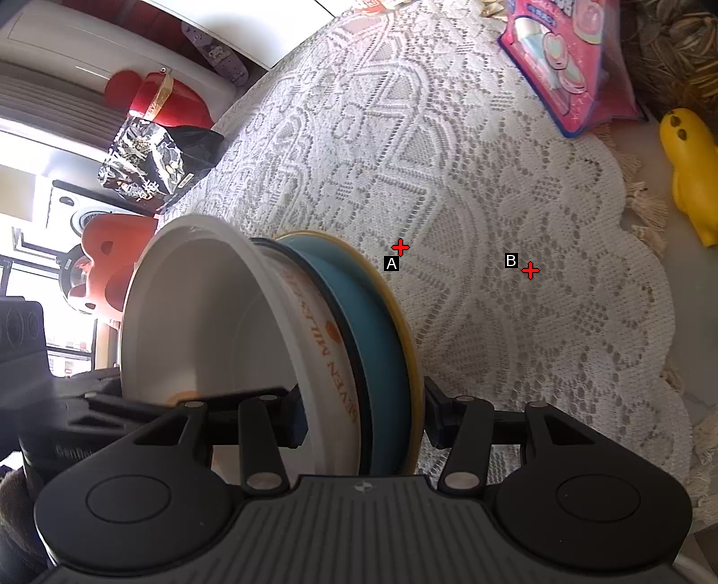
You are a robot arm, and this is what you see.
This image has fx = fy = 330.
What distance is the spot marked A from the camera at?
About 21.2 cm.
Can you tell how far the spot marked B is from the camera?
15.9 cm.
